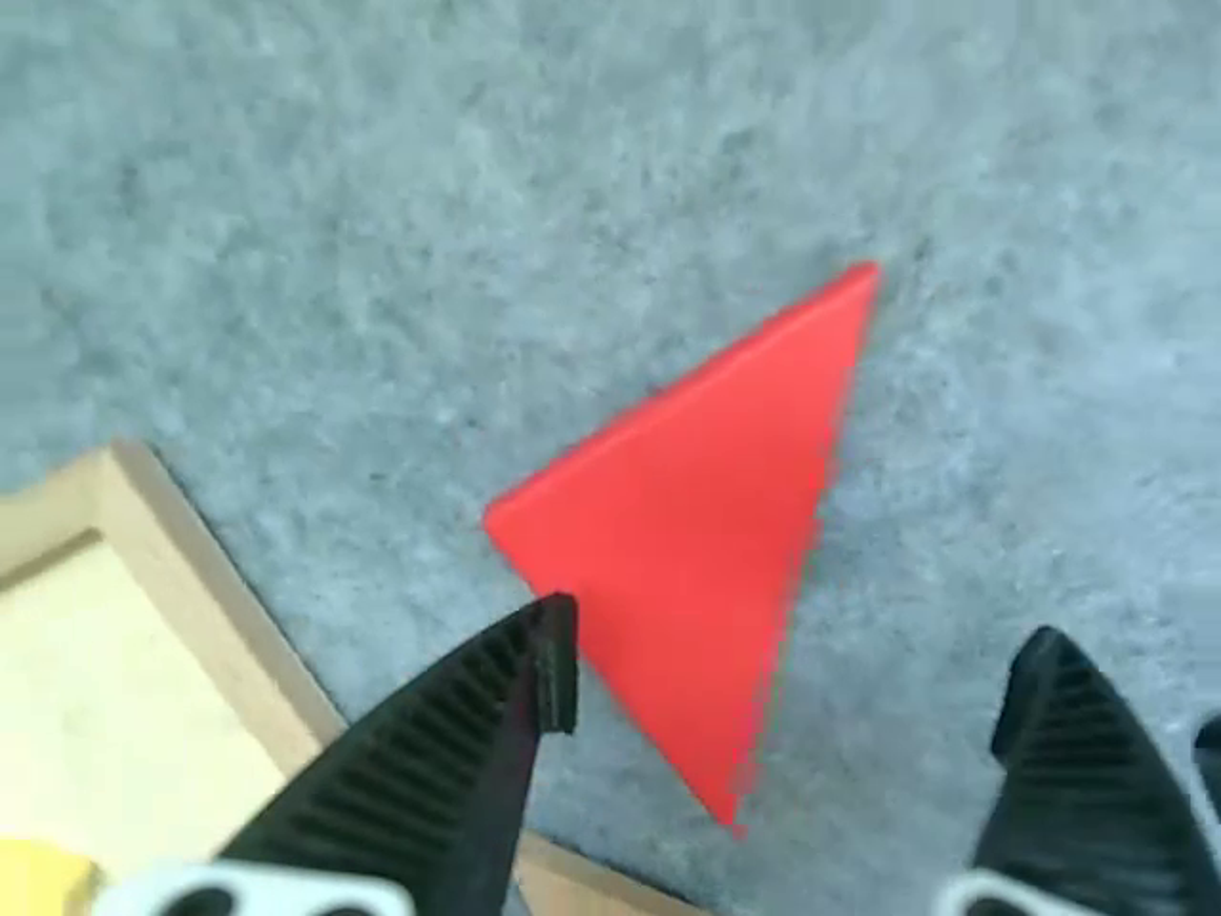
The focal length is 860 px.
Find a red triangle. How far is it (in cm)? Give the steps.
Position in the image: (676, 525)
Edge pixels: (536, 473), (809, 546)
Size in pixels = √((809 − 536)² + (546 − 473)²) = 283 px
Actual size ≈ 4.5 cm
Depth = focal length × actual size / size in pixels = 860 × 4.5 / 283 = 13.7 cm
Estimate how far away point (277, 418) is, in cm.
13.7
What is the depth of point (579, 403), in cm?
13.3
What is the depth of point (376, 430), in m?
0.14
